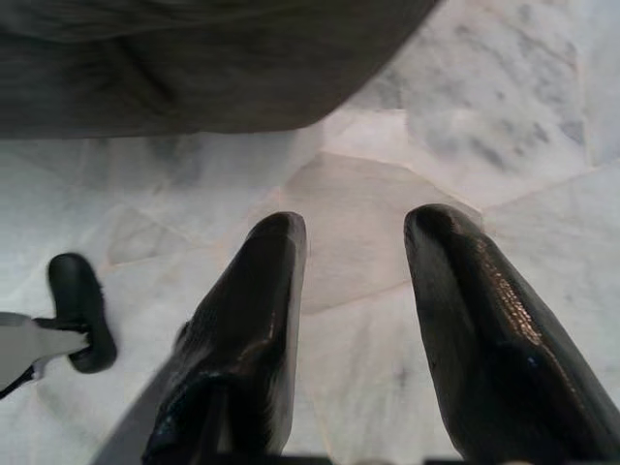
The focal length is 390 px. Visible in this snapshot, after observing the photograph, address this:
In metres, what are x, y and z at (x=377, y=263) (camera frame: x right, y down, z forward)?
(0.111, 0.056, 0.632)

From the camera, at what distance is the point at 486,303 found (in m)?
0.063

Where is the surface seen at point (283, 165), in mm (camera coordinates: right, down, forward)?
(-41, -103, 649)

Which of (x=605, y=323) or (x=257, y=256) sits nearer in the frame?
(x=257, y=256)

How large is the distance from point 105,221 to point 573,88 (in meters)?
0.825

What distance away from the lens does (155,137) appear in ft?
2.082

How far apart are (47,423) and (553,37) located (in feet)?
3.442

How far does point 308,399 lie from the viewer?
0.620 m

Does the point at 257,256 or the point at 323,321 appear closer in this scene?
the point at 257,256

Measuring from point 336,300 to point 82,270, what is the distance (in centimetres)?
40.1

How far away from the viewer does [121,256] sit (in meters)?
0.620

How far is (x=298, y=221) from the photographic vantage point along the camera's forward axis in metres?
0.091

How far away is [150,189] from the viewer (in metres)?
0.633

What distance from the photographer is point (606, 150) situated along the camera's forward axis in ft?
2.205

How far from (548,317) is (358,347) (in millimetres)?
590

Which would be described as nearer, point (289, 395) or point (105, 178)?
point (289, 395)

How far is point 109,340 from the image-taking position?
608mm

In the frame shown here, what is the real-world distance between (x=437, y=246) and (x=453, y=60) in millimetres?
694

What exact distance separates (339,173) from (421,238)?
56.7 cm

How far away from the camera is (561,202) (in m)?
0.656

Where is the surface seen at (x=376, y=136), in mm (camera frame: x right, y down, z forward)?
(114, -153, 655)
